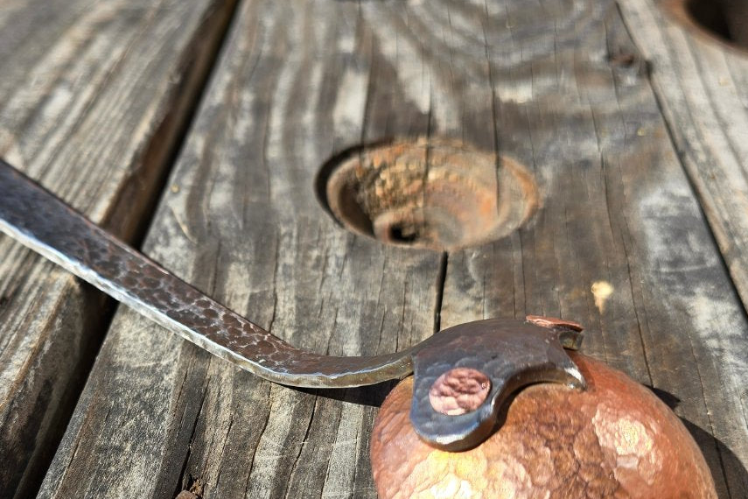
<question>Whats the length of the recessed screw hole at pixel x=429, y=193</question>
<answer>5.9 cm</answer>
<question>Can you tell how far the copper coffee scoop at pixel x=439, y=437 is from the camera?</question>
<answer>23.3 cm</answer>
